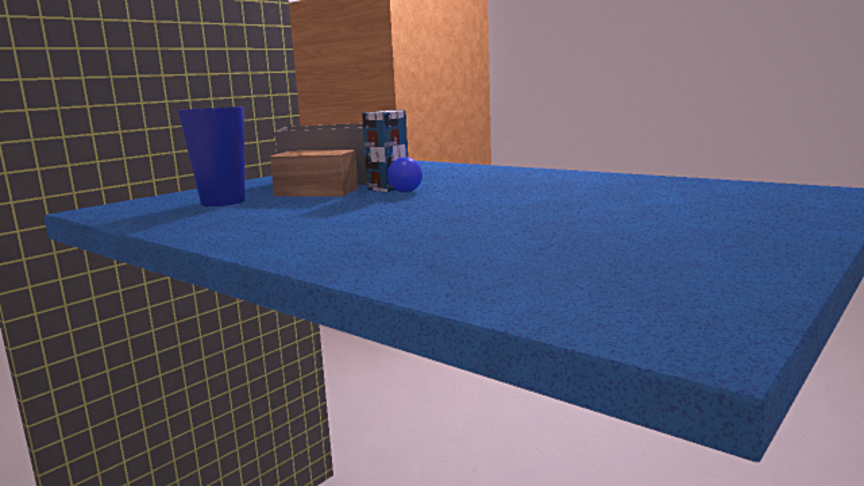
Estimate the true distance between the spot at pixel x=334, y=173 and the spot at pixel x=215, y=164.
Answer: 136 mm
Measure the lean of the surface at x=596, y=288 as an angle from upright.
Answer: 90 deg
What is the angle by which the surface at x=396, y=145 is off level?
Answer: 90 deg
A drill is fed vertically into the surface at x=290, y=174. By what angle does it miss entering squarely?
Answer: 90 deg
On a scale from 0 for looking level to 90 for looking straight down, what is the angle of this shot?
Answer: 14 deg
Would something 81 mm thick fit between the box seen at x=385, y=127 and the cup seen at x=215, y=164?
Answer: Yes
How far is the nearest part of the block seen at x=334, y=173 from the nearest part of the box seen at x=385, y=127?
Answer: 16 mm
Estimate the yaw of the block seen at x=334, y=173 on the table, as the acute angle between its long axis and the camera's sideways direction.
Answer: 14 deg
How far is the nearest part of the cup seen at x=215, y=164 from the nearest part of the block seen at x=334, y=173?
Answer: 31 mm
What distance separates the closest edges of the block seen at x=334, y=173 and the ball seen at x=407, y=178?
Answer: 50 mm
